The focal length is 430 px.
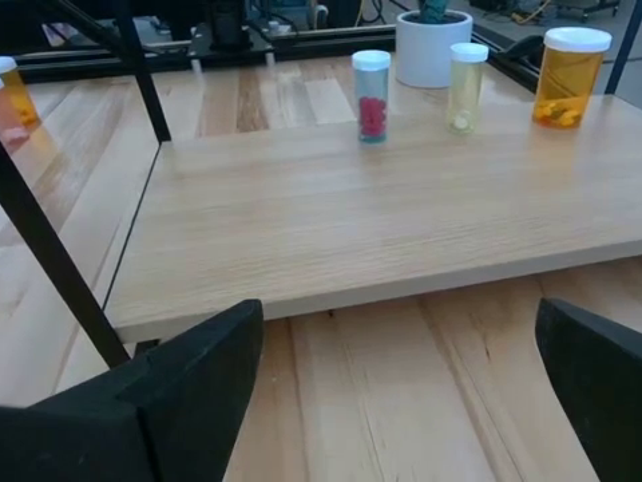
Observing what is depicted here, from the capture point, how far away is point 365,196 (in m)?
0.294

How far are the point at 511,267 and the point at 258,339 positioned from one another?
0.589 ft

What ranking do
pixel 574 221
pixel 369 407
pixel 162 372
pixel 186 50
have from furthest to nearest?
pixel 186 50, pixel 574 221, pixel 369 407, pixel 162 372

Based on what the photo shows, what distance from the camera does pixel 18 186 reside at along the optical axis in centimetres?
15.1

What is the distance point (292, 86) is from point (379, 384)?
18.86 inches

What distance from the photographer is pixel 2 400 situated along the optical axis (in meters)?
0.241

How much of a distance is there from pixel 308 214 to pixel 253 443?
0.447 feet

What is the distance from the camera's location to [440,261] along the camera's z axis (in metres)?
0.238

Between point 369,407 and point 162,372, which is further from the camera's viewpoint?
point 369,407

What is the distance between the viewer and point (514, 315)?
0.844 feet

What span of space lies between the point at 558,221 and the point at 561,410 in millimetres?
113

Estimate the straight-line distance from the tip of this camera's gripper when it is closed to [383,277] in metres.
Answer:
0.126

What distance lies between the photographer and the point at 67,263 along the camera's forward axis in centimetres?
17.4

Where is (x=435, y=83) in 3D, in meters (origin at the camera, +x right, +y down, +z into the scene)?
(0.156, -0.214, 0.577)

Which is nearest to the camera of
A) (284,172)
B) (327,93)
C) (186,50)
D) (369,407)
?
(369,407)

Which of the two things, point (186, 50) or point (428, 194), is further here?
point (186, 50)

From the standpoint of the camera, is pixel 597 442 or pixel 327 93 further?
pixel 327 93

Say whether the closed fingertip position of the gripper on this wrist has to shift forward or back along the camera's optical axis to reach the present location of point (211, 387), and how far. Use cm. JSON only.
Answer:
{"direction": "back", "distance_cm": 2.8}

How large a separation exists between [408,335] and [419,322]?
1.2cm

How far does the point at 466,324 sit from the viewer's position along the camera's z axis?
255mm

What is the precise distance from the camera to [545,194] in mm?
282

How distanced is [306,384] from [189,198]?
0.150 metres

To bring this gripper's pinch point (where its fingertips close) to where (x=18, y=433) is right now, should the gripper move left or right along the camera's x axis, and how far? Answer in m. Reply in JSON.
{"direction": "left", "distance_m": 0.049}

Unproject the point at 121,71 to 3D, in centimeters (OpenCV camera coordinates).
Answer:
(-29.5, -25.1, 67.0)

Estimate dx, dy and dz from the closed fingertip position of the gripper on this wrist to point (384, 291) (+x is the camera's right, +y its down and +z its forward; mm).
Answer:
(14, 8, 125)

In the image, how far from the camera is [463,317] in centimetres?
26.0

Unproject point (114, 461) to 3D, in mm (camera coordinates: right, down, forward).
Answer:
(-25, 27, 56)
